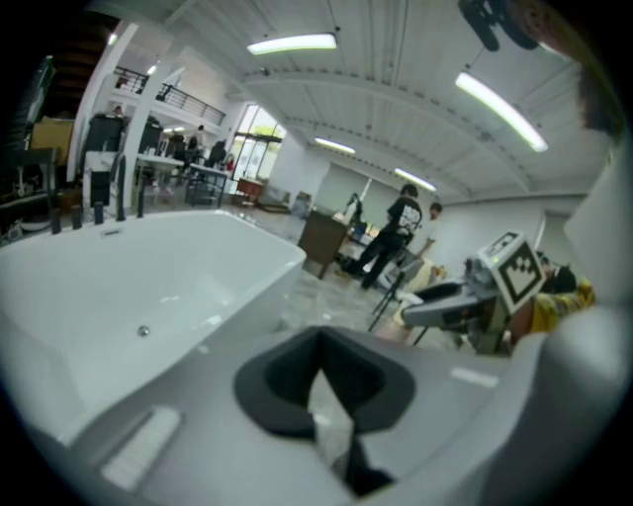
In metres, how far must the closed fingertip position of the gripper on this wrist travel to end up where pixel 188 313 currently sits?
0.96

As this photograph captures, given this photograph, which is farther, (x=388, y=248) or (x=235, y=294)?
(x=388, y=248)

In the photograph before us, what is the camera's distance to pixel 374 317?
1.50 metres

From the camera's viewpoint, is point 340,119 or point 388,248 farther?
point 340,119

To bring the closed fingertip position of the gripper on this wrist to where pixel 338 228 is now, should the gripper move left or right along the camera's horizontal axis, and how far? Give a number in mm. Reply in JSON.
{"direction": "right", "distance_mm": 223}

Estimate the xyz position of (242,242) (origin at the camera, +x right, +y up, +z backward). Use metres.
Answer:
(-0.480, 0.069, -0.900)

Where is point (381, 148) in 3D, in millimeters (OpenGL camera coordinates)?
(1580, 2599, -3085)

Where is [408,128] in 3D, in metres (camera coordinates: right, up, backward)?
(1.706, 2.327, -2.034)

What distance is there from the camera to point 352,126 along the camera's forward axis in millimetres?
2810

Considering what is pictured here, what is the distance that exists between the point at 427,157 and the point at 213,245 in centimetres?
425.5

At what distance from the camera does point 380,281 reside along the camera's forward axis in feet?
7.46

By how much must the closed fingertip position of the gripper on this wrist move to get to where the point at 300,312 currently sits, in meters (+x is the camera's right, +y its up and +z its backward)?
(-0.150, -0.436, -1.061)

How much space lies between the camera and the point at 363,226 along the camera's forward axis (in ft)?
16.80

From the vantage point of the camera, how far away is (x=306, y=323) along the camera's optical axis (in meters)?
1.09

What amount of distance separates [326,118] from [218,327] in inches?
169.37

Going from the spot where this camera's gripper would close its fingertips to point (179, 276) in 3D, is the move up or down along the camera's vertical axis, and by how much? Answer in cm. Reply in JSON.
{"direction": "down", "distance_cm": 8.1}

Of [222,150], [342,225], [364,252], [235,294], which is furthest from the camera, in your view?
[222,150]

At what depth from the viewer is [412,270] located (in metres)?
1.34

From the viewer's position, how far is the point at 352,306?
154.5cm

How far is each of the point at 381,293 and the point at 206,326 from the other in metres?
2.33

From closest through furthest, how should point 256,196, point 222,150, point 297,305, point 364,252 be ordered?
point 297,305, point 364,252, point 222,150, point 256,196

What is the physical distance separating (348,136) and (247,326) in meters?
4.36

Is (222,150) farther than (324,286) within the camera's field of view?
Yes

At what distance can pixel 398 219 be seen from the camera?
162.8 cm

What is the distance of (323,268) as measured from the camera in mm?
1759

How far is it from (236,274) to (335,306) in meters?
0.97

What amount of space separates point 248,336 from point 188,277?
0.63m
